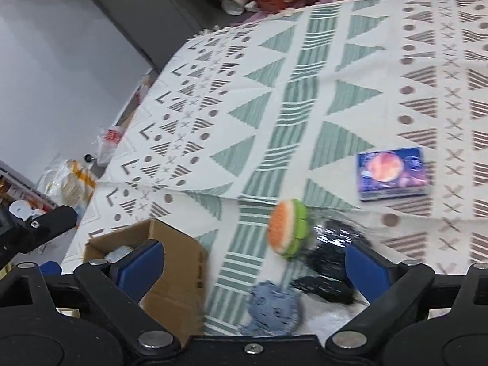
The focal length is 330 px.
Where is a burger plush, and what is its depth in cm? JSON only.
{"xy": [287, 226], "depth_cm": 32.3}
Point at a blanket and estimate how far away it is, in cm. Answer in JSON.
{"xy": [333, 85], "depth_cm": 44.9}
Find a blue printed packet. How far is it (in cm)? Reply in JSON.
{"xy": [394, 174], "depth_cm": 31.0}
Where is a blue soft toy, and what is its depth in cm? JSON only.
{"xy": [275, 309], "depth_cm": 30.1}
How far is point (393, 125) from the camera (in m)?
0.366
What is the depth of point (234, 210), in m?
0.419
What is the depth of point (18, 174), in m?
1.220
